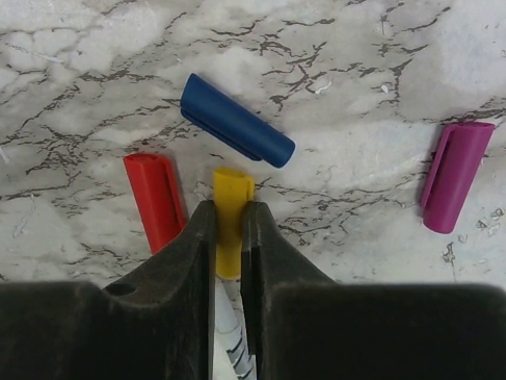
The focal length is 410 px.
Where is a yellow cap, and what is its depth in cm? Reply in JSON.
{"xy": [233, 185], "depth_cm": 14.3}
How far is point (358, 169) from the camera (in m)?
0.15
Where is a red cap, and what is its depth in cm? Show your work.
Position in the image: (150, 172)
Edges: (137, 205), (178, 193)
Apparent size = √((178 - 137)² + (205 - 193)²) = 43 px
True size ≈ 1.5 cm
Distance from the camera = focal length × true size / apparent size = 410 × 1.5 / 43 = 14.3 cm
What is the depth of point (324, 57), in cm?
13.6
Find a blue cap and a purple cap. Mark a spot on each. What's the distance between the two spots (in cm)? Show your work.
Blue cap: pixel (210, 109), depth ≈ 13.0 cm
Purple cap: pixel (463, 141), depth ≈ 13.8 cm
Offset in the image plane ≈ 8.5 cm
Depth offset = 13.8 - 13.0 = 0.8 cm
Total distance = √(offset in the image plane² + depth offset²) = √(8.5² + 0.8²) = 8.5 cm
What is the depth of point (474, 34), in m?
0.14
